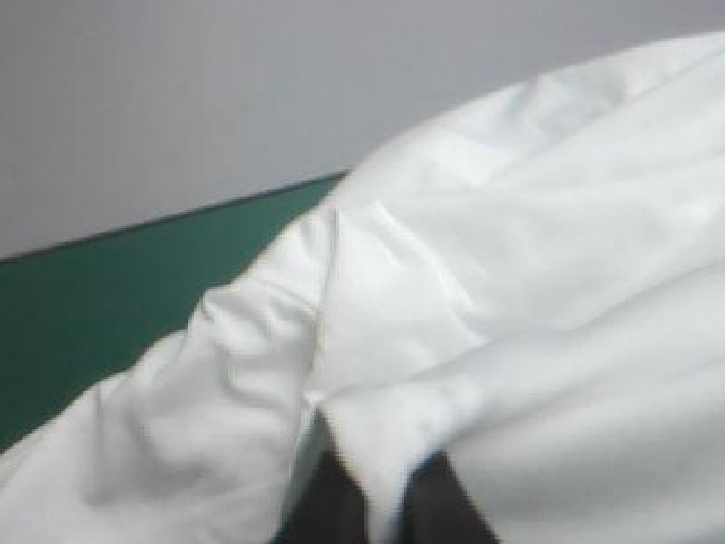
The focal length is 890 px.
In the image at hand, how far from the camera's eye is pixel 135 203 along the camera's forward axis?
1.364 feet

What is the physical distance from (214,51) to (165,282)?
140 mm

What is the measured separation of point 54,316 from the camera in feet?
1.258

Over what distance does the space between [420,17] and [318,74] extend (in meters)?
0.068

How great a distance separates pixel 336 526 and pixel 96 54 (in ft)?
1.363

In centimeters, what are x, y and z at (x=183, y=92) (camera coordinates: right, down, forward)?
(-9.0, -9.1, 45.0)

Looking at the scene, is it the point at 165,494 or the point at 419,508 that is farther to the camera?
the point at 165,494

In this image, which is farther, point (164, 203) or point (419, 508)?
point (164, 203)

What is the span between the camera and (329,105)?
0.448m

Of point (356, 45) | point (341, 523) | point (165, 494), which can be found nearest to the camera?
point (341, 523)

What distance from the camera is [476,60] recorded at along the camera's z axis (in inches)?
18.31

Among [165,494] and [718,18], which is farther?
[718,18]

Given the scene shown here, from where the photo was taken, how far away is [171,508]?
0.329 metres

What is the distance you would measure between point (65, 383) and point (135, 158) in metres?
0.118

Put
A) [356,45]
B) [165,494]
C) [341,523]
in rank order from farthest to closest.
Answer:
1. [356,45]
2. [165,494]
3. [341,523]

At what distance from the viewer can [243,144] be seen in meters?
0.434

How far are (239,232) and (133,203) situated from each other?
0.173ft

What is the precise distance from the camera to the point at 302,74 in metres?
0.457

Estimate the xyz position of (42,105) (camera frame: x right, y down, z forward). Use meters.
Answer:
(-0.158, -0.083, 0.445)

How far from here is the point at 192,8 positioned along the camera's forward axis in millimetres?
479

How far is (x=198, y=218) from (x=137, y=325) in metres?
0.060

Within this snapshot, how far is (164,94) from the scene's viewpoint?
45.0 centimetres

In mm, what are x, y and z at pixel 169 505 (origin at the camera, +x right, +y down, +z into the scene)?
(-71, 86, 329)
